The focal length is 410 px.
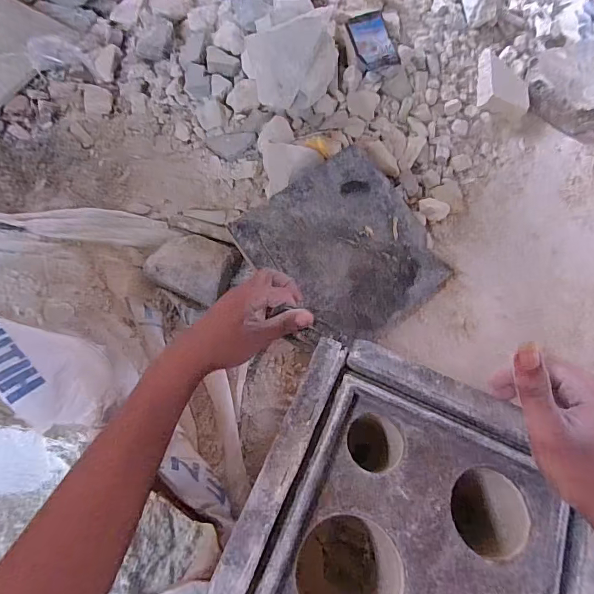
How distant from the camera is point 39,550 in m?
0.269

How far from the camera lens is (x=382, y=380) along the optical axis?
338mm

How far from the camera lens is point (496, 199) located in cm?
68.4

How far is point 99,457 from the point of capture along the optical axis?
0.308 metres

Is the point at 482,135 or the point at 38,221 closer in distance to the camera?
the point at 38,221

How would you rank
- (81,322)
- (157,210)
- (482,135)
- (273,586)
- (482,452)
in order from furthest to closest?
(482,135), (157,210), (81,322), (482,452), (273,586)

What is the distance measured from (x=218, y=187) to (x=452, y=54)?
19.12 inches

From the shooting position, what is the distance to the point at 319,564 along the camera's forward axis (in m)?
0.367

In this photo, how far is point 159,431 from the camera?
0.339 meters

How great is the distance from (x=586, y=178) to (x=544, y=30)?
0.352 m

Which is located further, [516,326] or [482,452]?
[516,326]

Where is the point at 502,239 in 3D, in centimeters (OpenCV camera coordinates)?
(33.1, -9.2, 65.7)

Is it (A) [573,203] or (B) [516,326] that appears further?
(A) [573,203]

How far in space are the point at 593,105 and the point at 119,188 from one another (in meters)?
0.808

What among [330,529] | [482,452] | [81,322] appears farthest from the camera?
[81,322]

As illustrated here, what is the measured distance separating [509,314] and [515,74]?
460 millimetres

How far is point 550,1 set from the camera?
843 millimetres

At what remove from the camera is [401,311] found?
1.915ft

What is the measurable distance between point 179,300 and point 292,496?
34.2 centimetres

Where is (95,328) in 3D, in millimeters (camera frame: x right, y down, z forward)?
(-273, 43, 551)

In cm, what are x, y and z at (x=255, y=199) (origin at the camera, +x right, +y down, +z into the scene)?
(-6.6, -15.4, 64.3)

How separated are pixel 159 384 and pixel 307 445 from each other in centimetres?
13.6

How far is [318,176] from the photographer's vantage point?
0.592 m
